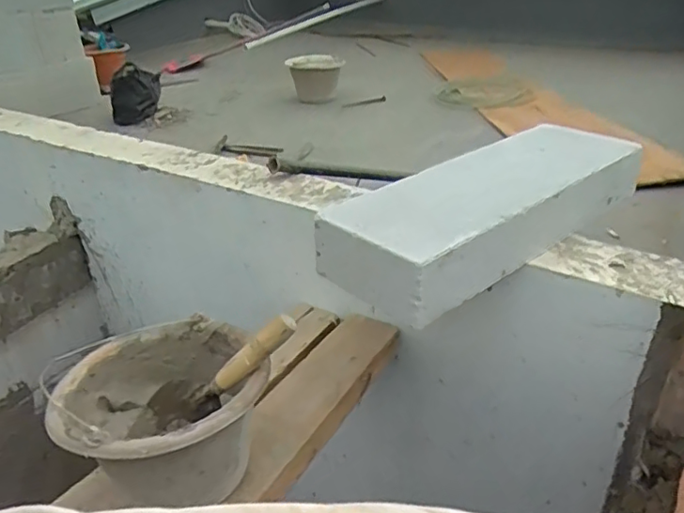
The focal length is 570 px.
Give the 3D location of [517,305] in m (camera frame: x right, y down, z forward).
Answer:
(0.274, 0.077, 0.889)

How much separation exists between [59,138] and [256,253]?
1.926 ft

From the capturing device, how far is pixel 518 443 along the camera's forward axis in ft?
3.26

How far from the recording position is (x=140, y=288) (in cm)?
137.4

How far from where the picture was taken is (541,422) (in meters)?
0.96

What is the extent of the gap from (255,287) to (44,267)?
55.6 cm

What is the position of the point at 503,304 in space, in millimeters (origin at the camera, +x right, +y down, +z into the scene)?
(256, 77, 903)

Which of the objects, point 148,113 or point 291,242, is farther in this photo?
point 148,113

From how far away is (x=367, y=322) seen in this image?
3.348 ft

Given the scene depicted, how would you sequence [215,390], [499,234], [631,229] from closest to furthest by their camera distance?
[215,390]
[499,234]
[631,229]

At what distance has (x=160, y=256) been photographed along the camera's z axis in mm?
1310

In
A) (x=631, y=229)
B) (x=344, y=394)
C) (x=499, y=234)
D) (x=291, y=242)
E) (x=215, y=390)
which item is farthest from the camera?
(x=631, y=229)

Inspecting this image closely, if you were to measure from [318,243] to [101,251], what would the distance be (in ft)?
2.75

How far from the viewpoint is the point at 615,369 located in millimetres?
832

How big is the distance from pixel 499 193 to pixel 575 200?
129 millimetres

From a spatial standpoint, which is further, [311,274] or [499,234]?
[311,274]

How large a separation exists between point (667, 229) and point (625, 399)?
599 mm

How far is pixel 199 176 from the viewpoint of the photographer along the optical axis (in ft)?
3.78

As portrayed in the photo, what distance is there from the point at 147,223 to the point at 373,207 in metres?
0.71

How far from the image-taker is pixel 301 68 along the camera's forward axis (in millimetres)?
2273

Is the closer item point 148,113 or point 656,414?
point 656,414

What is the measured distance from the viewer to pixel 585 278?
0.81 metres

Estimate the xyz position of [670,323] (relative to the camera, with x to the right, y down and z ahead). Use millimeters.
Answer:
(440, 90, 762)
